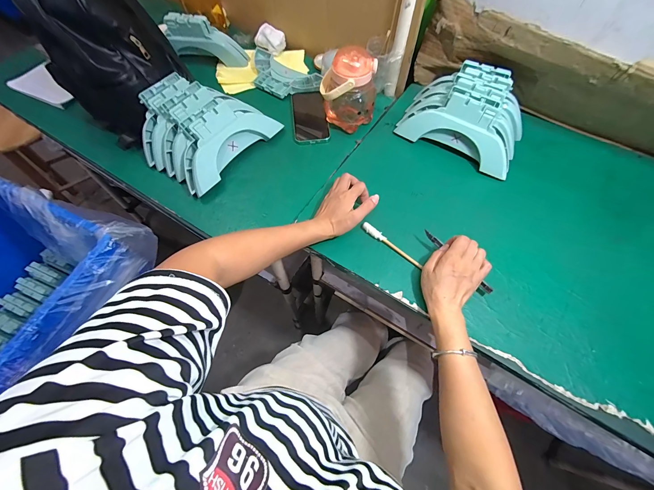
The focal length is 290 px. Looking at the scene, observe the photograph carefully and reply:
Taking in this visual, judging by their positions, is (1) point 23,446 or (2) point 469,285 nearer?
(1) point 23,446

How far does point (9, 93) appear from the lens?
76.2 centimetres

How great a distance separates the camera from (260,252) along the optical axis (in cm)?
39.9

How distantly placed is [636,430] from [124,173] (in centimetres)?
102.6

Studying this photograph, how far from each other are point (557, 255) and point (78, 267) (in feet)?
2.959

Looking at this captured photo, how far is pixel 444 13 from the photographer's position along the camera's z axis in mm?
582

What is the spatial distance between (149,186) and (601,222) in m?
0.927

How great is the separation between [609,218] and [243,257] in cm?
67.8

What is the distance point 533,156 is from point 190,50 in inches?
35.37

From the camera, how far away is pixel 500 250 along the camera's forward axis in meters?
0.528

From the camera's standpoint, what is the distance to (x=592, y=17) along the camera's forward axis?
0.482m

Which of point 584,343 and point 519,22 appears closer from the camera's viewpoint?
point 584,343

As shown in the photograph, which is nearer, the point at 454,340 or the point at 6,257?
the point at 454,340

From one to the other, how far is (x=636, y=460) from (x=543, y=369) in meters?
0.343

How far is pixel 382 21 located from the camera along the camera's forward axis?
25.47 inches

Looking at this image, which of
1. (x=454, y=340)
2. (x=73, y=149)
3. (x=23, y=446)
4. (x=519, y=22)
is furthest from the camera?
(x=73, y=149)

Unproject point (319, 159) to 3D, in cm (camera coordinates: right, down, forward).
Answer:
(-1.7, -19.4, 65.1)

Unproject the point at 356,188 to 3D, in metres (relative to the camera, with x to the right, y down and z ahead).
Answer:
(0.055, -0.104, 0.528)

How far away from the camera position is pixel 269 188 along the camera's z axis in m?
0.614

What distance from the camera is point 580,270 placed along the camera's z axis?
0.510 metres

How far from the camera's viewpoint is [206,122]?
0.584 meters

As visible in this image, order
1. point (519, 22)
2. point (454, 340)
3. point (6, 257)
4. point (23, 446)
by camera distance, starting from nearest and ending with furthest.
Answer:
point (23, 446) < point (454, 340) < point (519, 22) < point (6, 257)

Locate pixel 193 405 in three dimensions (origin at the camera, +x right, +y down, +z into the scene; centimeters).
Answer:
(-8.7, 10.5, 18.7)
